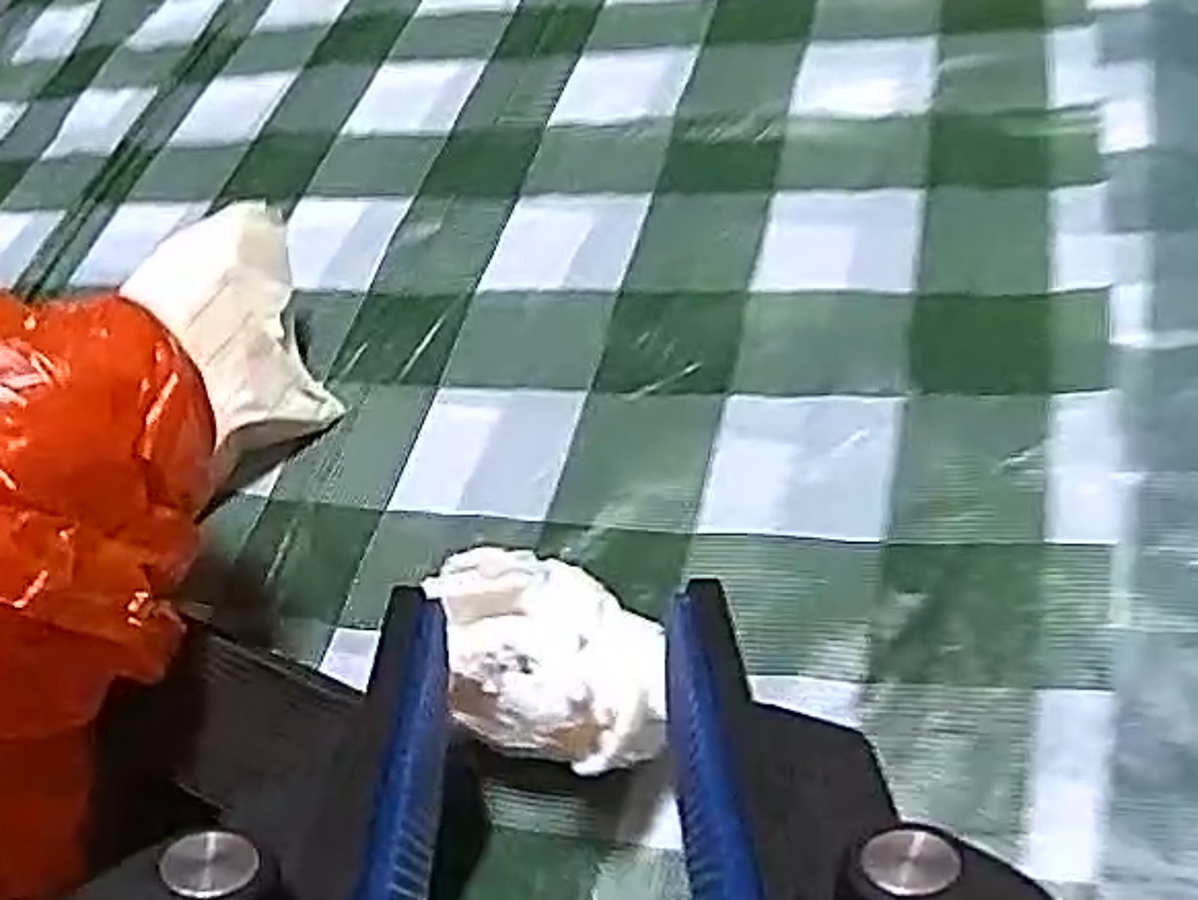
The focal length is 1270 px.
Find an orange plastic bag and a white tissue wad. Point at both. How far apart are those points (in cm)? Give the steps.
Orange plastic bag: pixel (17, 443), depth ≈ 16.5 cm
White tissue wad: pixel (554, 666), depth ≈ 17.8 cm
Difference across the image ≈ 8.2 cm
Depth difference = 17.8 - 16.5 = 1.3 cm
Total distance = √(difference across the image² + depth difference²) = √(8.2² + 1.3²) = 8.3 cm
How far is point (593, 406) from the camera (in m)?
0.247
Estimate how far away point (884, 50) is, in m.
0.304
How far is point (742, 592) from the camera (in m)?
0.208
